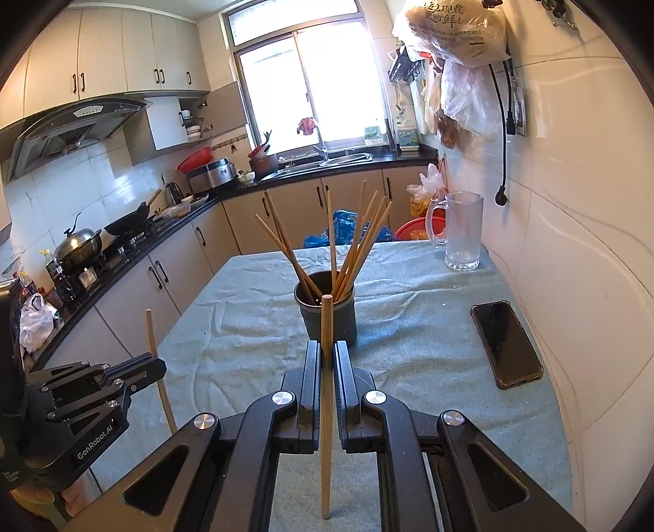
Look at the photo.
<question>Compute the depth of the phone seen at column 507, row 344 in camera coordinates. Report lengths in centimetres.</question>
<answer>Approximately 28.8 centimetres</answer>
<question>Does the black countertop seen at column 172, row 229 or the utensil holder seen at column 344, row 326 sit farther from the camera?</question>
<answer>The black countertop</answer>
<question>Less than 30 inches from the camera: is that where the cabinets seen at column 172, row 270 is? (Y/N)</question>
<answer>N</answer>
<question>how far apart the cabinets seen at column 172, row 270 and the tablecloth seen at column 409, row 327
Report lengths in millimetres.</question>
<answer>Approximately 1225 millimetres</answer>
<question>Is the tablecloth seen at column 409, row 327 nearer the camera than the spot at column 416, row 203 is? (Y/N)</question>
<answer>Y</answer>
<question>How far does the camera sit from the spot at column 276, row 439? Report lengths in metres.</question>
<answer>Approximately 0.066 metres</answer>
